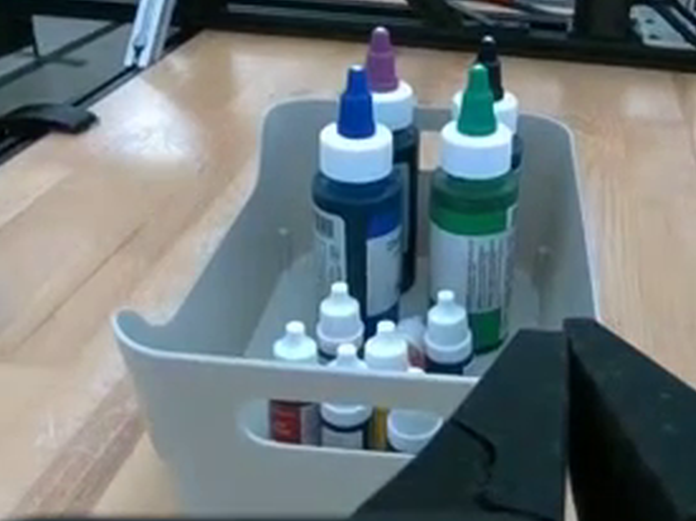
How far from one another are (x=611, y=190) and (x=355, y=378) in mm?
308

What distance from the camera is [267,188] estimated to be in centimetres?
37.1

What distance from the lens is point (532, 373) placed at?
0.280 feet

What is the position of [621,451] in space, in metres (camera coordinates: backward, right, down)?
(-0.074, 0.025, 0.018)

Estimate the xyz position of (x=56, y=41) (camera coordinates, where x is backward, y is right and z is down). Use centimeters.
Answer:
(-333.4, -110.6, -85.0)

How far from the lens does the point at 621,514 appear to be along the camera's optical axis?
0.075 m

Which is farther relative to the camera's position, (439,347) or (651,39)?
(651,39)

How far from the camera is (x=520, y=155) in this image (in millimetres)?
339

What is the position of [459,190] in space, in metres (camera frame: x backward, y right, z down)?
(-0.306, 0.042, -0.026)

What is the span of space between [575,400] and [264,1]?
2.423 ft

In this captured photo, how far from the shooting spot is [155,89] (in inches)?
24.51

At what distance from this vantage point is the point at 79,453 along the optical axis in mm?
313

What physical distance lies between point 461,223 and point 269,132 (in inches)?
4.25

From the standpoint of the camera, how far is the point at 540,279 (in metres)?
0.362

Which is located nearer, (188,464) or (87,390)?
(188,464)

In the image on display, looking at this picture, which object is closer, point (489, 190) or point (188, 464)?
point (188, 464)

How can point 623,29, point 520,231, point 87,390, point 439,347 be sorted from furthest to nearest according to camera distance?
point 623,29
point 520,231
point 87,390
point 439,347

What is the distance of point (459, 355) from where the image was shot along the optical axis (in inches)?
11.80

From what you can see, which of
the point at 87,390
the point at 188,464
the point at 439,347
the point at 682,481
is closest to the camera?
the point at 682,481

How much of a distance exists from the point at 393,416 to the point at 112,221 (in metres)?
0.272

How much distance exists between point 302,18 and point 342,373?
56.6cm

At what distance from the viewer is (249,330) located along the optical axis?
1.168ft

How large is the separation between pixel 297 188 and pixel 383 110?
0.253 feet
